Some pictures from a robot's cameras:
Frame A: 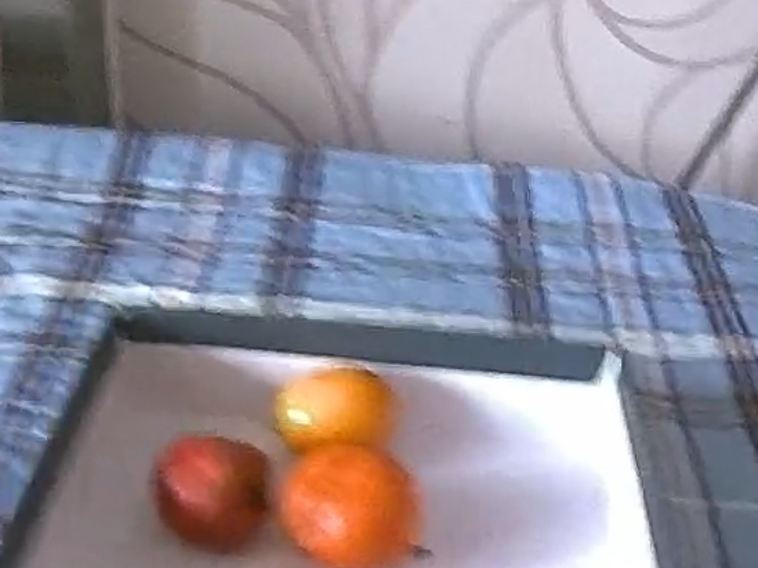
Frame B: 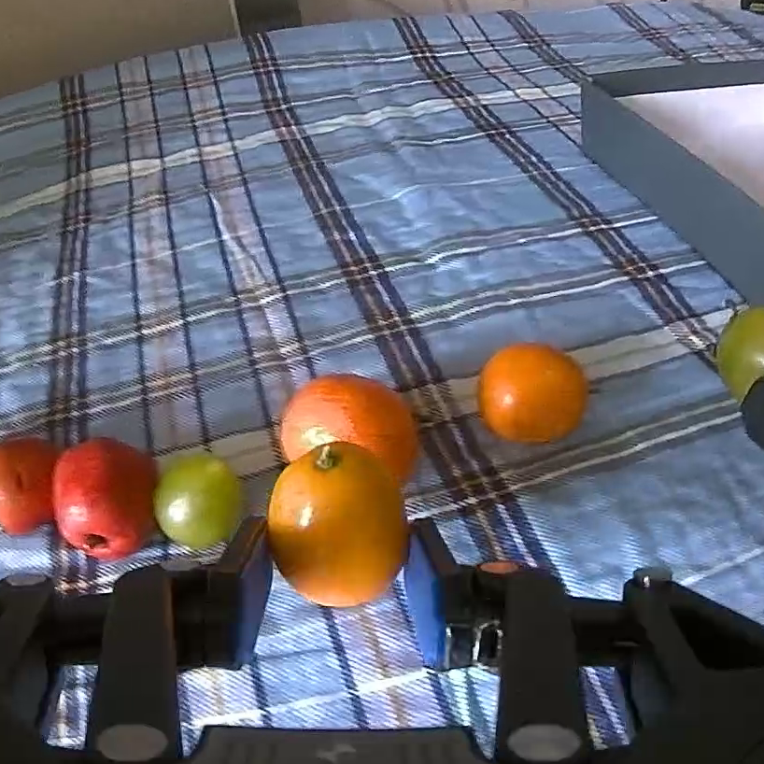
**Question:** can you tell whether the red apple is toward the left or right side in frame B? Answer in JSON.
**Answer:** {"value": "left"}

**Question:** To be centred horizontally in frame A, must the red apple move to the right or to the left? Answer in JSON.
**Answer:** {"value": "right"}

